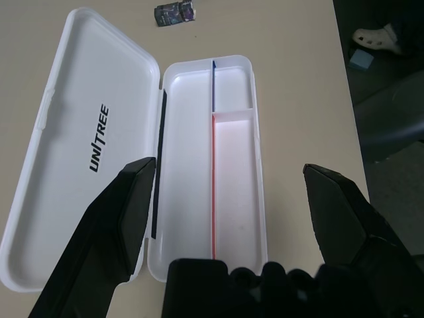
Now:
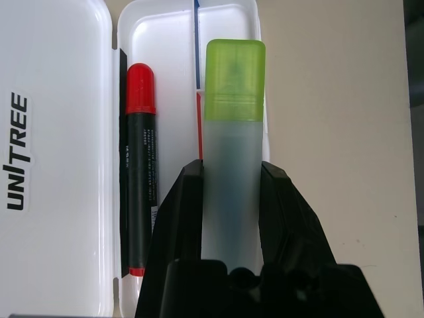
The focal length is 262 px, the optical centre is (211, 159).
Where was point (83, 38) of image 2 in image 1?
[142, 81]
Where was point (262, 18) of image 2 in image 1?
[256, 74]
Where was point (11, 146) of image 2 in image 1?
[97, 133]
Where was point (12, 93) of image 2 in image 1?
[102, 104]
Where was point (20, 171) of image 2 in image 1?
[99, 148]
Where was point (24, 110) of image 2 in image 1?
[106, 115]
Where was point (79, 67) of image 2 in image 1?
[138, 97]
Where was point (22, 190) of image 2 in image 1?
[98, 160]
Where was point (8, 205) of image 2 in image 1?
[90, 167]
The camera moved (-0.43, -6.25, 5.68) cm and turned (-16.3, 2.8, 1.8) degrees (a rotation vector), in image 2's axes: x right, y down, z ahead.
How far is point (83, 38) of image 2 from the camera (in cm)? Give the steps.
In image 1: (142, 81)
Lens distortion: small
With the camera's turn undone = (142, 81) rotated by (16.3, -2.8, -1.8) degrees = (113, -10)
Shift in y = -10 - 38 = -48 px
Pixels from centre = -10 - 159 = -169 px
Depth = (focal length * move down - pixels from centre * move ahead) / shift = (262 * (-6.25) - (-169) * 5.68) / (-48) = (-1637.5 - (-959.92)) / (-48) = -677.58 / (-48) = 14.1 cm
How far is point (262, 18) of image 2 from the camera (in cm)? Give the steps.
In image 1: (256, 74)
Lens distortion: small
With the camera's turn undone = (256, 74) rotated by (16.3, -2.8, -1.8) degrees = (244, -20)
Shift in y = -20 - 18 = -38 px
Pixels from centre = -20 - 159 = -179 px
Depth = (focal length * move down - pixels from centre * move ahead) / shift = (262 * (-6.25) - (-179) * 5.68) / (-38) = (-1637.5 - (-1016.72)) / (-38) = -620.78 / (-38) = 16.3 cm
